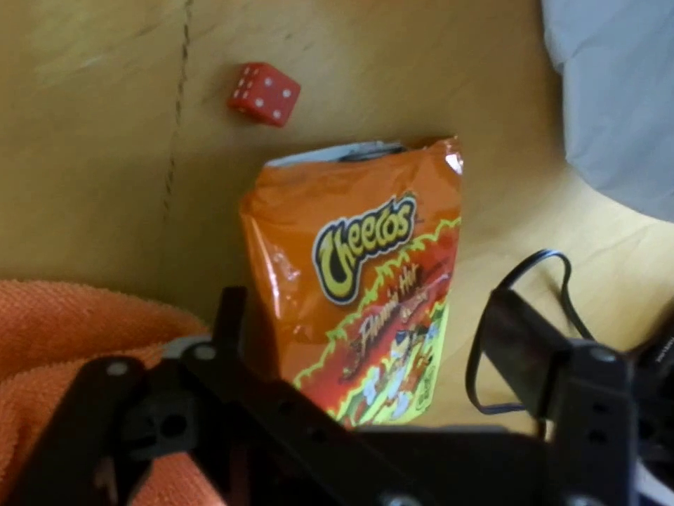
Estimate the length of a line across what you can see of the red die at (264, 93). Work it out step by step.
Actual size ~ 1.9 cm
Endpoints: (237, 82), (294, 106)
Size in the image = sqrt((294 - 237)**2 + (106 - 82)**2) = 62 px
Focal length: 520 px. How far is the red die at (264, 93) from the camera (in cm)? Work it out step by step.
Distance = focal length * actual size / size in the image = 520 * 1.9 / 62 = 15.9 cm
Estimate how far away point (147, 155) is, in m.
0.160
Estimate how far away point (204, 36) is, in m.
0.158
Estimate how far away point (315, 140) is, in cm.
18.7
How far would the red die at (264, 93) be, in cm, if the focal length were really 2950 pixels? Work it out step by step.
Distance = focal length * actual size / size in the image = 2950 * 1.9 / 62 = 90.4 cm
